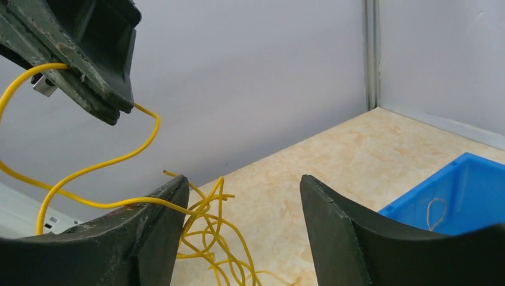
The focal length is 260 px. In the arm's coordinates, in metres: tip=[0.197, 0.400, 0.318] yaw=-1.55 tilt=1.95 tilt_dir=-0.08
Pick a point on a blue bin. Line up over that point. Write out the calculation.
Blue bin: at (453, 205)
Spot straight below the gripper: below the picture
Offset right in the picture ≈ 0.282 m
Offset up in the picture ≈ 0.195 m
Picture right, in the arm's axes = (cos(yaw), sin(yaw)) = (cos(-1.55), sin(-1.55)) = (0.021, -1.000)
Picture up, in the arm's axes = (-sin(yaw), cos(yaw)) = (1.000, 0.021)
Move = offset right × picture right + offset up × picture up = 0.282 × (0.021, -1.000) + 0.195 × (1.000, 0.021) = (0.201, -0.278) m
New position = tip + move = (0.197, 0.400) + (0.201, -0.278) = (0.398, 0.122) m
Length of the move = √(0.201² + (-0.278)²) = 0.343 m
Lined up before the move (within 0.02 m)? 0.343 ≥ 0.02, so no
